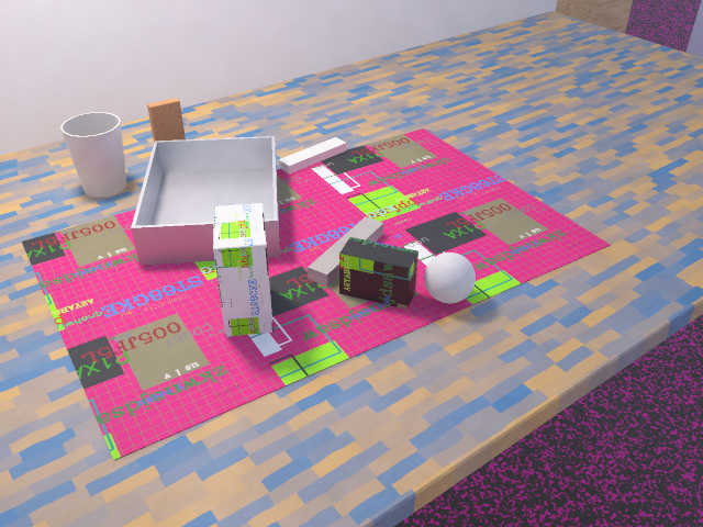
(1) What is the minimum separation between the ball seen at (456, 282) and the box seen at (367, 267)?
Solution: Approx. 9 mm
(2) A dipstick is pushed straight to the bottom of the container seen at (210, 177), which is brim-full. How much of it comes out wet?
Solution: Approx. 49 mm
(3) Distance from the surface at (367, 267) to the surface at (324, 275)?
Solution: Approx. 63 mm
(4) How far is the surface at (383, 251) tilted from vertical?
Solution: Approx. 90°
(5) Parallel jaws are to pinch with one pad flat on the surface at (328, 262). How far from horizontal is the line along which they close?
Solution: Approx. 89°
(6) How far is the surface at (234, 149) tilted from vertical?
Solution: Approx. 0°
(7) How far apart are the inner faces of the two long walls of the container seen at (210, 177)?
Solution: Approx. 161 mm
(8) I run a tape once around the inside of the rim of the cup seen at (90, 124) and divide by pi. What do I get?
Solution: Approx. 72 mm
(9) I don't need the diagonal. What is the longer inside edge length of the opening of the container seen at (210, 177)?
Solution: Approx. 217 mm
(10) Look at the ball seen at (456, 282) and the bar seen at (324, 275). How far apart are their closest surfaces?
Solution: Approx. 98 mm
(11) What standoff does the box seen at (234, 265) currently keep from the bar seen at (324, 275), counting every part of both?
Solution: Approx. 47 mm
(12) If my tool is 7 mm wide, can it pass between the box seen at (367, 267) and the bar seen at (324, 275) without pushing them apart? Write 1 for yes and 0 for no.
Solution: 1
